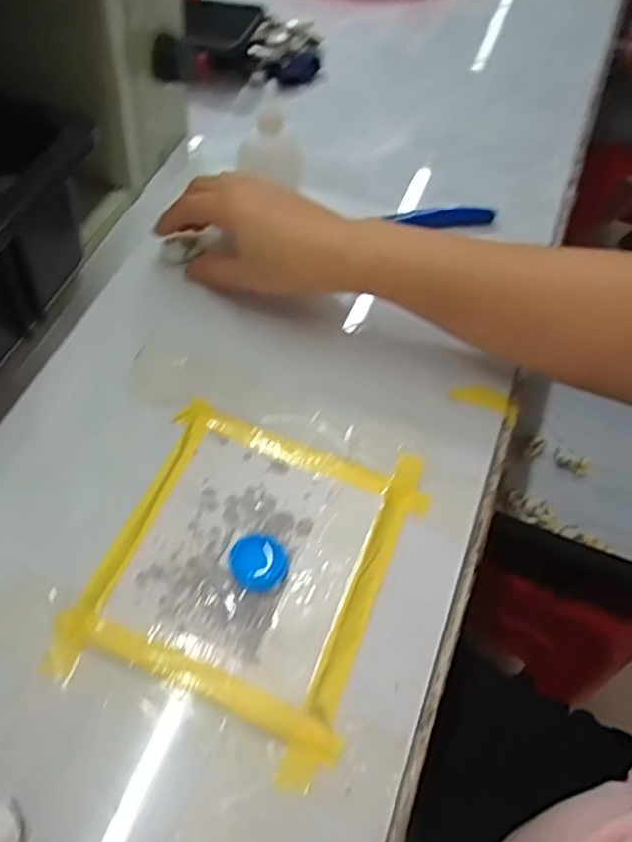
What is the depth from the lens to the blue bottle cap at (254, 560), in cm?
33.9
